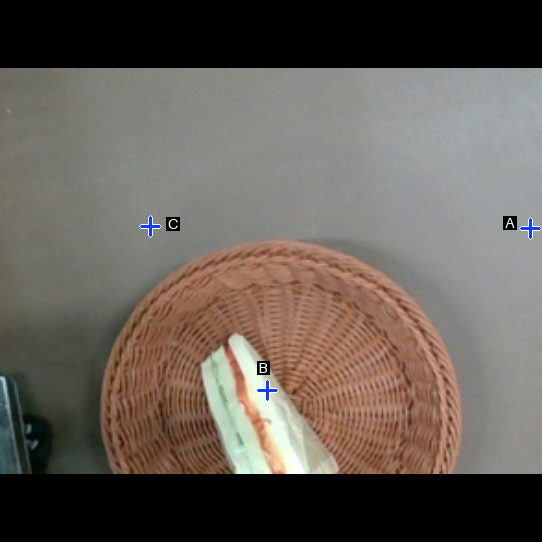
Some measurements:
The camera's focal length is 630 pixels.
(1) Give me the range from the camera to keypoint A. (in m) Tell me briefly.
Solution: Looks like 0.515m.
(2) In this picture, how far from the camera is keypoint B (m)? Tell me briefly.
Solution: About 0.485m from the camera.
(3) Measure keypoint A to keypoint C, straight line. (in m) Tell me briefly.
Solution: Looks like 0.324m.
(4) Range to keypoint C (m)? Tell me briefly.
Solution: Depth: 0.556m.
